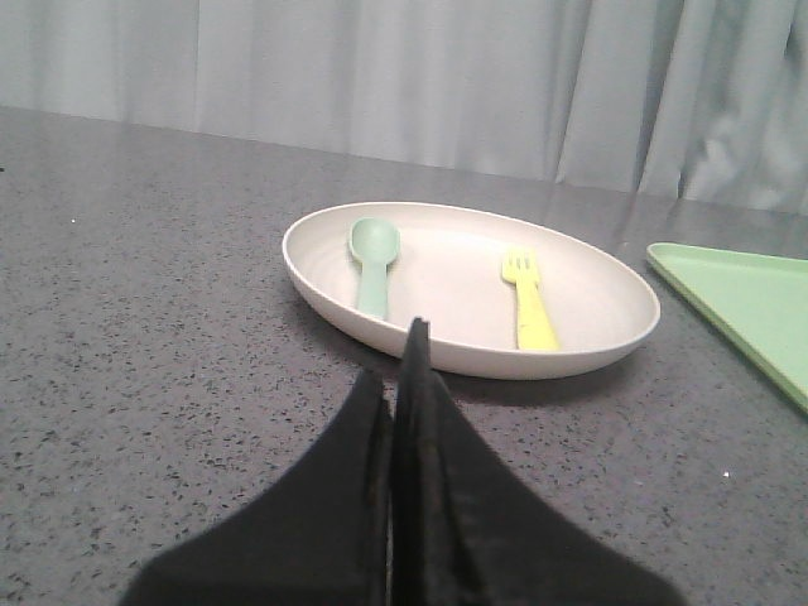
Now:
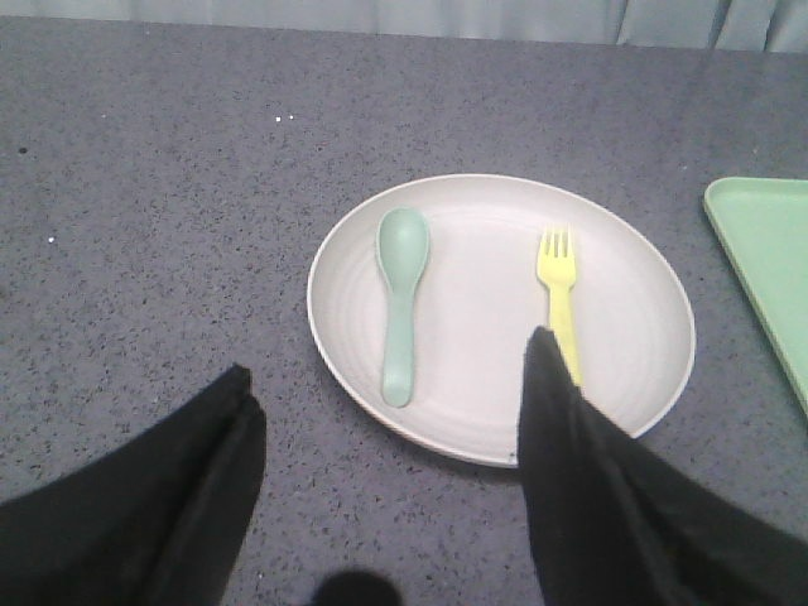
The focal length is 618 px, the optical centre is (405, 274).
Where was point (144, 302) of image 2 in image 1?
[105, 261]
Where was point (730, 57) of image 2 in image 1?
[652, 198]
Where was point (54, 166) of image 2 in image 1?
[30, 181]
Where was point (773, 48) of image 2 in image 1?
[686, 197]
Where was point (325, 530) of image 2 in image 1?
[287, 419]
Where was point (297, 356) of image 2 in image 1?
[264, 308]
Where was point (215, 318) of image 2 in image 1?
[179, 278]
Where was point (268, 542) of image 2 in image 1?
[222, 421]
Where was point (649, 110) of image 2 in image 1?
[589, 214]
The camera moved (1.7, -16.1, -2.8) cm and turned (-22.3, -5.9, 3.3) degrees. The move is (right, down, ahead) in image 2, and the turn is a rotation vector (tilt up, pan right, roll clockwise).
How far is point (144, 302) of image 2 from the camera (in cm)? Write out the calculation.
Match in image 1: (105, 261)
Lens distortion: small
Corrected for the turn = (105, 261) rotated by (22.3, 5.9, -3.3) degrees = (153, 29)
Shift in y = 29 − 302 = -273 px
Pixels from centre = 29 − 274 = -245 px
Depth = (focal length × move down − pixels from centre × move ahead) ÷ shift = (618 × (-16.1) − (-245) × (-2.8)) ÷ (-273) = (-9949.8 − 686) ÷ (-273) = -10635.8 ÷ (-273) = 39.0 cm
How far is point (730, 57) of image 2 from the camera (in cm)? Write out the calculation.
Match in image 1: (652, 198)
Lens distortion: small
Corrected for the turn = (652, 198) rotated by (22.3, 5.9, -3.3) degrees = (760, -106)
Shift in y = -106 − 57 = -163 px
Pixels from centre = -106 − 274 = -380 px
Depth = (focal length × move down − pixels from centre × move ahead) ÷ shift = (618 × (-16.1) − (-380) × (-2.8)) ÷ (-163) = (-9949.8 − 1064) ÷ (-163) = -11013.8 ÷ (-163) = 67.6 cm
